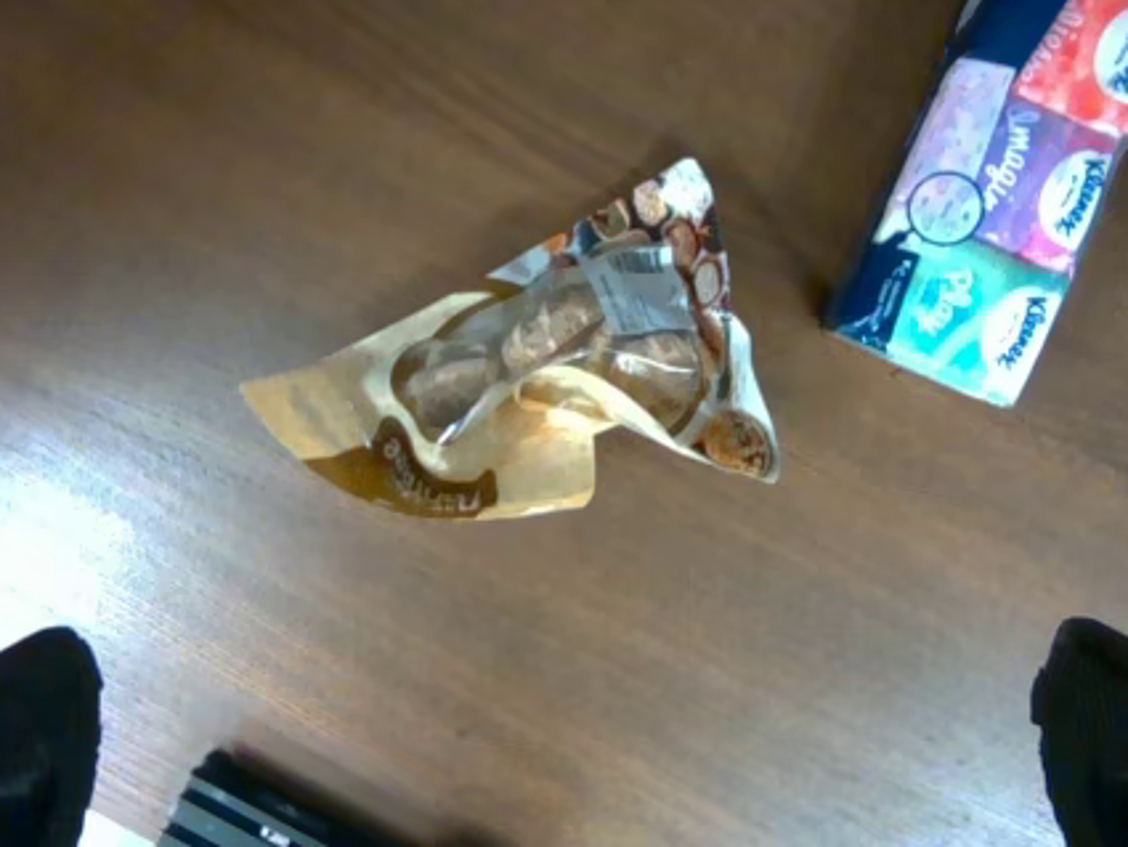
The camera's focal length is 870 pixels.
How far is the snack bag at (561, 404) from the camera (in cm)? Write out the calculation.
Actual size ≈ 16.2 cm
Edges: (373, 501), (735, 316)
Size in pixels = sqrt((735 - 373)^2 + (501 - 316)^2) = 407 px
Distance = focal length * actual size / size in pixels = 870 * 16.2 / 407 = 34.6 cm
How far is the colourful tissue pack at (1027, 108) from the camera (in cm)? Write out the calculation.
Actual size ≈ 7.1 cm
Edges: (943, 70), (1122, 151)
Size in pixels = sqrt((1122 - 943)^2 + (151 - 70)^2) = 196 px
Distance = focal length * actual size / size in pixels = 870 * 7.1 / 196 = 31.5 cm
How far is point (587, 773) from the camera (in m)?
0.407
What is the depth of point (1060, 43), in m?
0.309
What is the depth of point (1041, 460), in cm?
37.8
